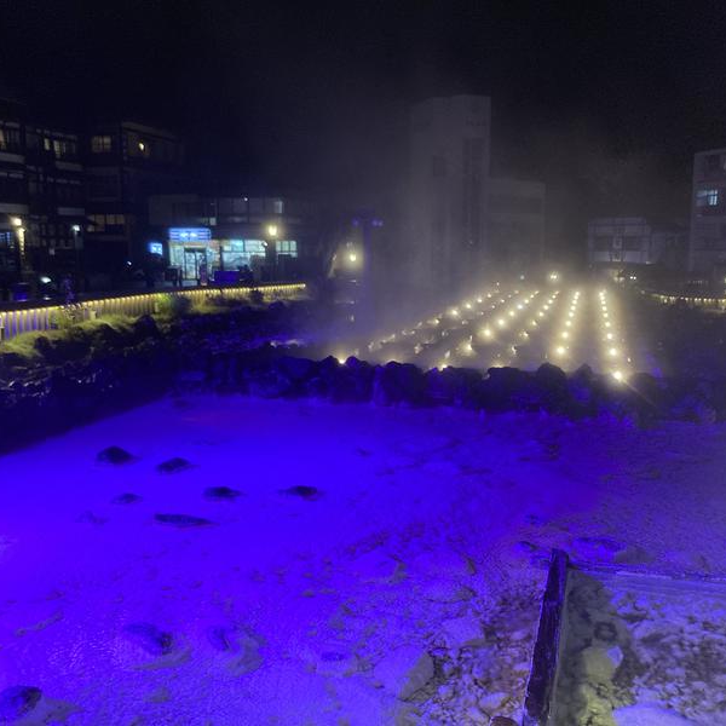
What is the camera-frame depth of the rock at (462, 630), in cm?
470.7
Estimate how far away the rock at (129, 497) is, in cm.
739.8
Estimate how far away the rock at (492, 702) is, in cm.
398.2
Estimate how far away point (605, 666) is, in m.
4.035
